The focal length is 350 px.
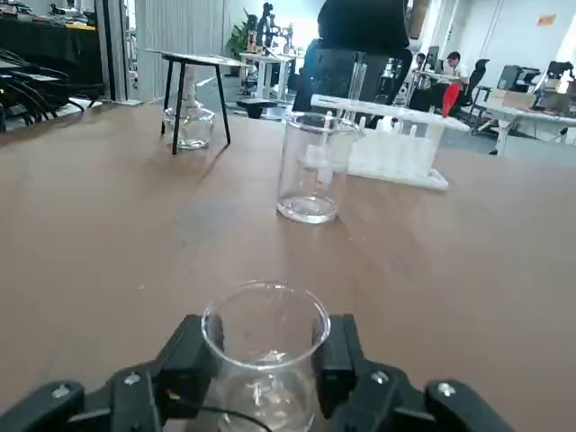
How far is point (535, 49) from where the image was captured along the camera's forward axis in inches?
189.91

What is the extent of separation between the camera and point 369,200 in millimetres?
442

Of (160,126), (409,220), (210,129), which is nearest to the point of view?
(409,220)

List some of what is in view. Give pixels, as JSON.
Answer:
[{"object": "beaker", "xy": [265, 324]}, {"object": "clear flask", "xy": [189, 126]}]

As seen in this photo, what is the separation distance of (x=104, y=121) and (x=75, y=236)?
0.401 m

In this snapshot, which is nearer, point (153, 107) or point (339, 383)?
point (339, 383)

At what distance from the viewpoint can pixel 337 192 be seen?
1.191 ft

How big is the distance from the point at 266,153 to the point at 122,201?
0.881 feet

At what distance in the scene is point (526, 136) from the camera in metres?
2.422

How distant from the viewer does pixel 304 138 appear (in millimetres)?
322

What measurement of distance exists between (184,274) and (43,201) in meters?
0.180

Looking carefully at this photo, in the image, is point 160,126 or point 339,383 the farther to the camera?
point 160,126

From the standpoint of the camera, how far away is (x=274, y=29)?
4.863 metres

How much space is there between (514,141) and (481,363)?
262.5 cm

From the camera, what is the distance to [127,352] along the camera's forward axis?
0.191m

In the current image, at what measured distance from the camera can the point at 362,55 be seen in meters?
1.425

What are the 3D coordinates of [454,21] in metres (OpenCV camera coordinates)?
(2.555, -3.093, 5.367)

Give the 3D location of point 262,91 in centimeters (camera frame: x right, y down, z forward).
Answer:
(-43.1, -194.8, 527.1)
